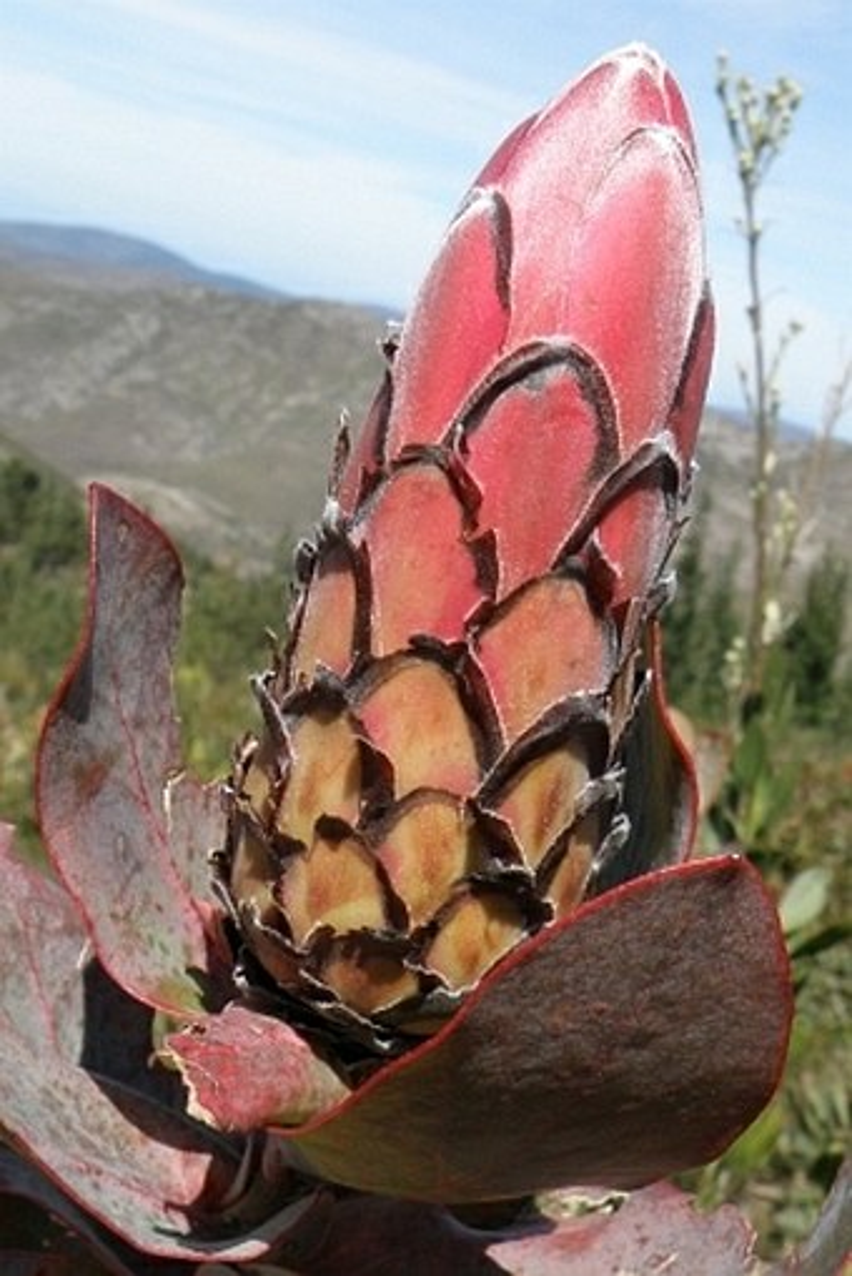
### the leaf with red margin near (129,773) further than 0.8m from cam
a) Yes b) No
b)

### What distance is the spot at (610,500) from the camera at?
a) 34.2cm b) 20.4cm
a)

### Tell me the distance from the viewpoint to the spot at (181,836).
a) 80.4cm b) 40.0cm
b)

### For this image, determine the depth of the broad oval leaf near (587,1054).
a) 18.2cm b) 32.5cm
b)

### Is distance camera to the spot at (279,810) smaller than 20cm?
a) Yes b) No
b)

